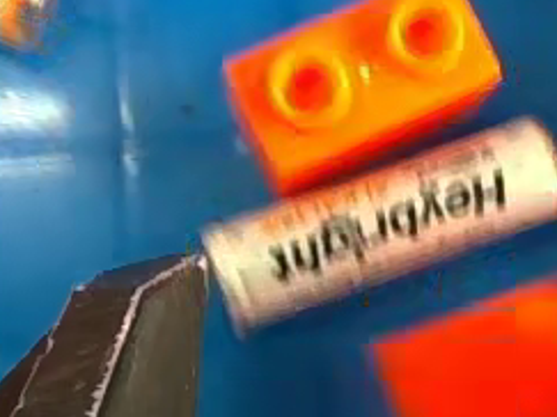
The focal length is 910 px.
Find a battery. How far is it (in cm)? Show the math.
Pixel: (383, 223)
Opposite edges: (371, 172), (407, 274)
Apparent span = sqrt((407 - 371)**2 + (274 - 172)**2) = 108 px
Real span ~ 1.4 cm
Distance = focal length * real span / apparent span = 910 * 1.4 / 108 = 11.8 cm
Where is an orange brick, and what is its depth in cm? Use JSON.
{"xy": [363, 74], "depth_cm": 11.0}
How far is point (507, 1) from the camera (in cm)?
13.1
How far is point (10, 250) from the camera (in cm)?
12.1
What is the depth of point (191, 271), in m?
0.105
